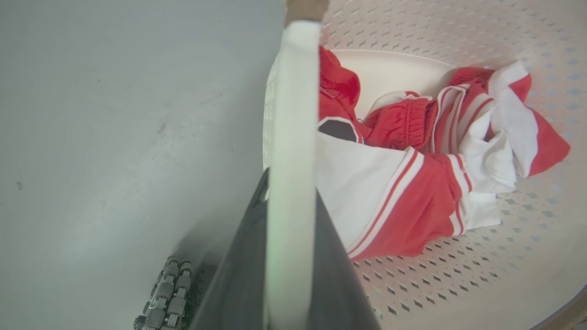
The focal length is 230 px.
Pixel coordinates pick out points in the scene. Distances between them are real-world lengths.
I'd like to know the distance between the point at (498,265) and the point at (416,181). Reply in plain English. Roughly 13.6 centimeters.
How far does the camera sit from the point at (414,130)? Reply in plain English. 22.9 centimeters, roughly.
From the point at (414,130), how far is the point at (58,81)? Reply in plain English. approx 35.6 centimeters
Would the point at (58,81) be more than 8 centimeters from the camera in this shot? (yes/no) yes
Out of the point at (374,194) and the point at (452,258), which is closer in? Reply in plain English. The point at (374,194) is in front.
How far into the scene is the point at (416,181), counting from the camera? Reply in plain English. I'd say 20.5 centimeters.
